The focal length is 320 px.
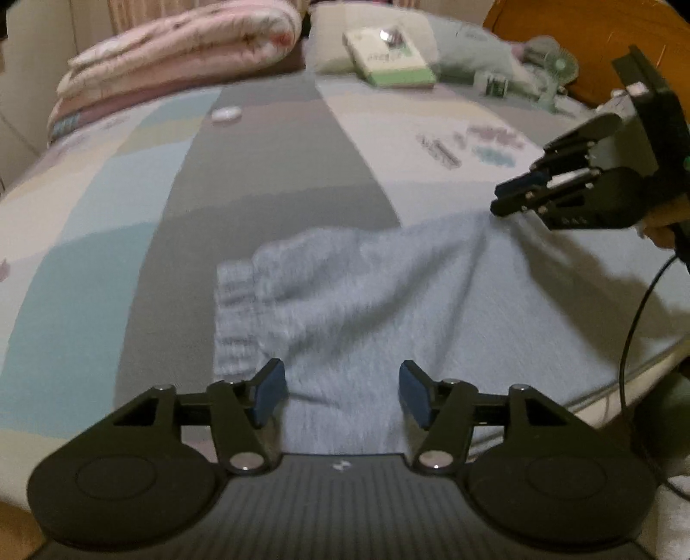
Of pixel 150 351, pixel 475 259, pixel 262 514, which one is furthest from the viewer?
pixel 475 259

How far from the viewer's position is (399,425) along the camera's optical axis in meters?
0.150

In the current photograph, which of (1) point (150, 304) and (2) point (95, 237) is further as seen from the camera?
(2) point (95, 237)

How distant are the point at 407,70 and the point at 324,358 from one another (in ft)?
2.497

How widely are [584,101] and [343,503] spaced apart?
4.838 ft

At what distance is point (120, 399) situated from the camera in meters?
0.169

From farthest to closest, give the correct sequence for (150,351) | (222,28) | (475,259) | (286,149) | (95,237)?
(222,28), (286,149), (95,237), (475,259), (150,351)

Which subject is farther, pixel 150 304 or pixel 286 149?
pixel 286 149

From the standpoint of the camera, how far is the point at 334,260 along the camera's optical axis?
20.5 cm

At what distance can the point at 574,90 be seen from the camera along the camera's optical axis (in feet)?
2.839

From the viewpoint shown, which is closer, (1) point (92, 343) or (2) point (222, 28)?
(1) point (92, 343)

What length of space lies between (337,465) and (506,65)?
1.059 metres

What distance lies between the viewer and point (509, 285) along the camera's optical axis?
228 mm

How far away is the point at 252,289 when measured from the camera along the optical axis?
0.190 m

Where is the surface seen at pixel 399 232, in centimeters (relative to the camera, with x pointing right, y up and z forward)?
(4.5, 4.6, 24.7)

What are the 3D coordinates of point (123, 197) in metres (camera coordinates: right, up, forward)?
(-0.285, 0.122, 0.336)

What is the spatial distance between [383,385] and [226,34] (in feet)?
3.130

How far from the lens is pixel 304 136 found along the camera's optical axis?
16.58 inches

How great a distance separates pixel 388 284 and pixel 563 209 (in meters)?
0.137

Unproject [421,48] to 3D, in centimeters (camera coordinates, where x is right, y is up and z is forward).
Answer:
(21.5, 65.3, 66.4)

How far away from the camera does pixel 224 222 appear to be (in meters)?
0.287

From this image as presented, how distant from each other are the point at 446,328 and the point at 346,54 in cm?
79.9

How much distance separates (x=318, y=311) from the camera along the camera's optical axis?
0.180 m
